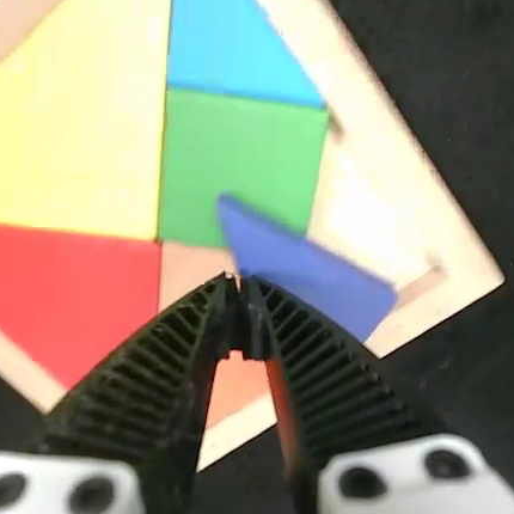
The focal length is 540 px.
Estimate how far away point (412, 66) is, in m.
0.125
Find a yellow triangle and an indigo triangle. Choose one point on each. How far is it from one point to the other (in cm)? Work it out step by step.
Yellow triangle: pixel (55, 133), depth ≈ 12.5 cm
Indigo triangle: pixel (311, 276), depth ≈ 13.4 cm
Gap in the image plane ≈ 6.9 cm
Depth gap = 13.4 - 12.5 = 0.9 cm
Straight-line distance = √(gap in the image plane² + depth gap²) = √(6.9² + 0.9²) = 7.0 cm
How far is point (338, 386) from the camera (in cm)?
9.4
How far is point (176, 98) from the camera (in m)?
0.121
